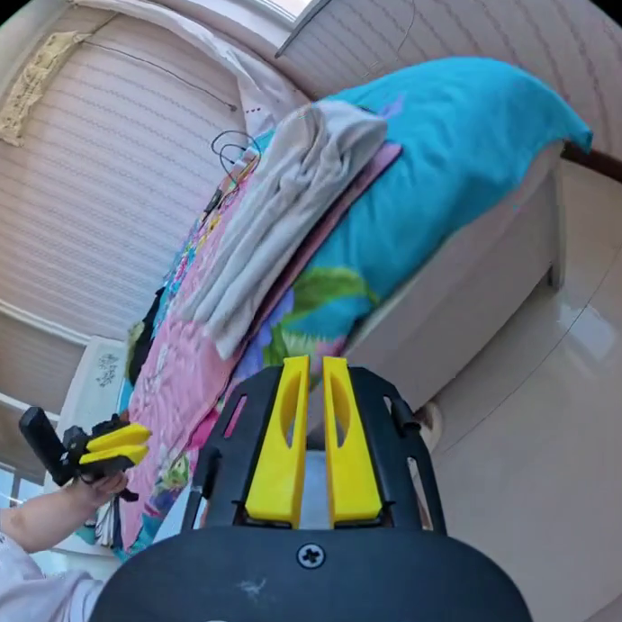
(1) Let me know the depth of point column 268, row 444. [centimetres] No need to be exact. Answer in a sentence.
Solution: Seen from the camera, point column 268, row 444 lies at a depth of 7 cm.
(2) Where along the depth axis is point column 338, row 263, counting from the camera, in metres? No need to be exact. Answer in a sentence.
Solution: Point column 338, row 263 has a depth from the camera of 0.23 m.
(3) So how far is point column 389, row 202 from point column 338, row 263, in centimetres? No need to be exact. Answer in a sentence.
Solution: The actual distance between point column 389, row 202 and point column 338, row 263 is close to 7 cm.
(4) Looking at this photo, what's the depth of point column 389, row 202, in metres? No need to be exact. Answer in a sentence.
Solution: Relative to the camera, point column 389, row 202 sits at a depth of 0.22 m.
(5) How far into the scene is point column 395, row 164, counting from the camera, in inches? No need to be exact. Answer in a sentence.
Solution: From where the picture was taken, point column 395, row 164 is about 9 in away.
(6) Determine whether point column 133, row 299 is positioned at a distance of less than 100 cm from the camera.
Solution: No.
